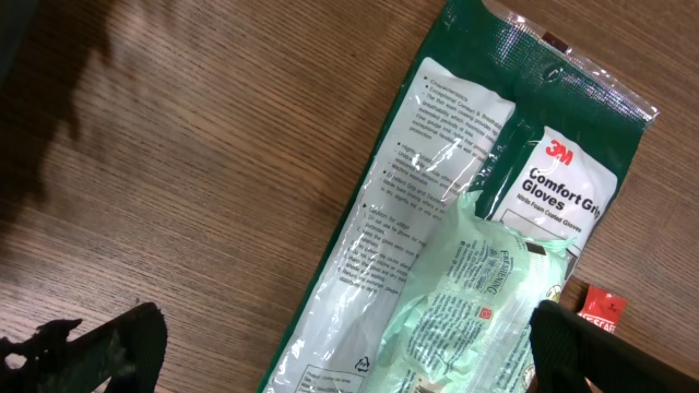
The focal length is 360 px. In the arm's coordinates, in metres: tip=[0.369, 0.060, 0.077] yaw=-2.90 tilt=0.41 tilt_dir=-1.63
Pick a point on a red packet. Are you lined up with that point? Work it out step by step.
Red packet: pixel (603, 309)
Where the gripper would land: (328, 254)
Error right in the image ≈ 0.158 m
Error up in the image ≈ -0.036 m
Image right, in the arm's axes = (cos(yaw), sin(yaw)) = (cos(-2.90), sin(-2.90)) = (-0.971, -0.239)
Image up, in the arm's axes = (-sin(yaw), cos(yaw)) = (0.239, -0.971)
Move = error right · image right + error up · image up = 0.158 · (-0.971, -0.239) + (-0.036) · (0.239, -0.971) = (-0.162, -0.003) m
Target = tip + move = (0.369, 0.060) + (-0.162, -0.003) = (0.207, 0.057) m
Length of the move = √((-0.162)² + (-0.003)²) = 0.162 m
Lined up (within 0.02 m)? 0.162 ≥ 0.02, so no
